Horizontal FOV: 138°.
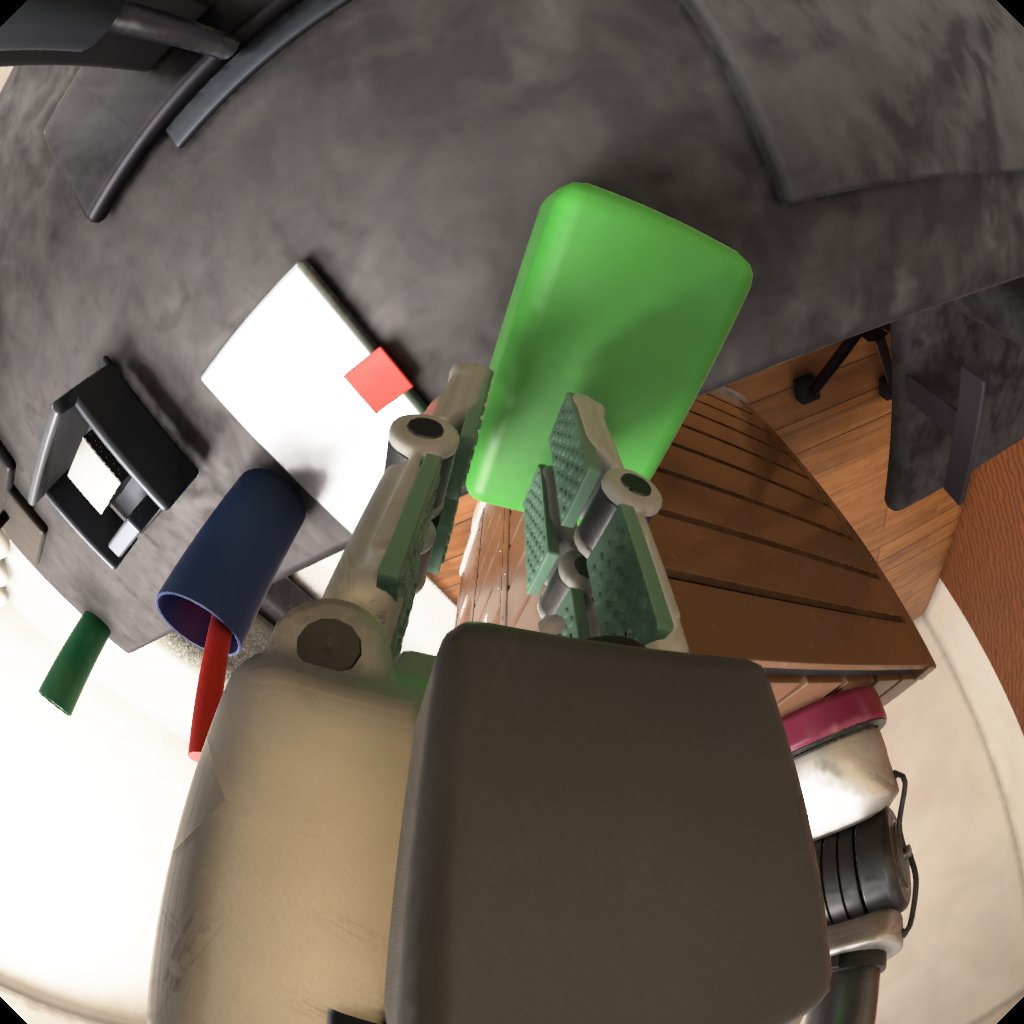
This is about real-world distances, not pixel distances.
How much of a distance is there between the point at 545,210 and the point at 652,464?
11.2 cm

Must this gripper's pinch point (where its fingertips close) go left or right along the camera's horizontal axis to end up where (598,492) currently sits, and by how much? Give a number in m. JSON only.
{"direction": "right", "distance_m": 0.022}

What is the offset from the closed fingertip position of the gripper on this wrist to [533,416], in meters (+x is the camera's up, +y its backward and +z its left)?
(0.023, -0.024, -0.009)

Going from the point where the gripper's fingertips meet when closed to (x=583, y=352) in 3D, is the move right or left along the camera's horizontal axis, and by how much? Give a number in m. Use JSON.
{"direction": "right", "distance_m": 0.027}

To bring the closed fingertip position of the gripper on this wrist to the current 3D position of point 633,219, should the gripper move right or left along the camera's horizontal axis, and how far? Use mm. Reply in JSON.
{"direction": "right", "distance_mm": 41}

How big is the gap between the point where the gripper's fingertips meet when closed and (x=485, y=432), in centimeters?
3.9

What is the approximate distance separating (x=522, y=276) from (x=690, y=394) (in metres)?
0.082

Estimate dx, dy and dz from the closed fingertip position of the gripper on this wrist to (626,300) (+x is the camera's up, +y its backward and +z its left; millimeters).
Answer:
(59, 6, -40)

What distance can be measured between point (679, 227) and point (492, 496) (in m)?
0.131

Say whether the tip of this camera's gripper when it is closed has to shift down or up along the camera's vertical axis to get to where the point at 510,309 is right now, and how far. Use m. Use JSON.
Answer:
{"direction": "up", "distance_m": 0.077}

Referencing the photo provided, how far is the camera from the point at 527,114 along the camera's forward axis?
0.150 m

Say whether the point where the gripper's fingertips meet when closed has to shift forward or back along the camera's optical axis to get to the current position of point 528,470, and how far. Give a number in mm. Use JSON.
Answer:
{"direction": "forward", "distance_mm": 40}

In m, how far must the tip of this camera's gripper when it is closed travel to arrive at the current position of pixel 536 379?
0.039

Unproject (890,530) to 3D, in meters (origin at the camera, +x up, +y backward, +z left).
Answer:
(-0.079, -1.310, -1.620)

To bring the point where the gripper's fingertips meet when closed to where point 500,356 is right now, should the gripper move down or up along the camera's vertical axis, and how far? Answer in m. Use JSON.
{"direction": "up", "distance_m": 0.046}

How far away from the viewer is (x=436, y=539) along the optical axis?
0.117 metres

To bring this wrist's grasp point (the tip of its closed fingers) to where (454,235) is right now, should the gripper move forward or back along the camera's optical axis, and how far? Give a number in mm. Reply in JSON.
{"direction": "forward", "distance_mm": 60}

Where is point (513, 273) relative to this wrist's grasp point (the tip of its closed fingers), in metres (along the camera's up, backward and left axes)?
(0.119, -0.075, -0.002)

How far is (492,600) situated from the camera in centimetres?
64.2

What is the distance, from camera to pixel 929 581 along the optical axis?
61.19 inches
